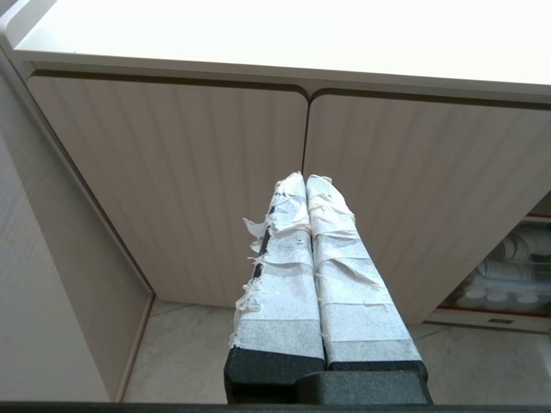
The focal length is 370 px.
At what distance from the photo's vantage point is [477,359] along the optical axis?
45.33 inches

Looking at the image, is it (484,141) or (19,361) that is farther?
(19,361)

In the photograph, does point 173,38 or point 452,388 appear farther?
point 452,388

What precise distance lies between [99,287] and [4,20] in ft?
1.996

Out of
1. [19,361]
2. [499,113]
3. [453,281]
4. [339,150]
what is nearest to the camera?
[499,113]

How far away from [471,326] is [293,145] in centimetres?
100.3

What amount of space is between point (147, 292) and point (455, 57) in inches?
42.47

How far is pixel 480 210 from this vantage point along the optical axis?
673mm

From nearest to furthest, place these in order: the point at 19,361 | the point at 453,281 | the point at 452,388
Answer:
the point at 19,361
the point at 453,281
the point at 452,388

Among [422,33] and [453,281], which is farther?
[453,281]

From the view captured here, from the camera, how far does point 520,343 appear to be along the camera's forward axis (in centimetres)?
118.1

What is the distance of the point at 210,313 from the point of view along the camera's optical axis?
123.6cm

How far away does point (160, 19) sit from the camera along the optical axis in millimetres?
545

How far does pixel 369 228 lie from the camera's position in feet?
2.473

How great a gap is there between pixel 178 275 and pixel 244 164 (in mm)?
527

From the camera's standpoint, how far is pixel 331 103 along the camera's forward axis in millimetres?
513

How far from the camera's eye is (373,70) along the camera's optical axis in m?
0.475

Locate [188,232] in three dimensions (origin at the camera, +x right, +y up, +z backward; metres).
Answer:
(-0.192, -0.056, -0.830)

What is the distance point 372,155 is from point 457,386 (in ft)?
2.932

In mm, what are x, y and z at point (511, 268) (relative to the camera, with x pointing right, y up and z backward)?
(641, -168, -1019)

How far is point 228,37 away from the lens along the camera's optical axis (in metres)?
0.517

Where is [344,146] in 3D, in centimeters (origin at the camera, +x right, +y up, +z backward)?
(10.5, 9.1, -57.5)

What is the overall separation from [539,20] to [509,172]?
231 millimetres
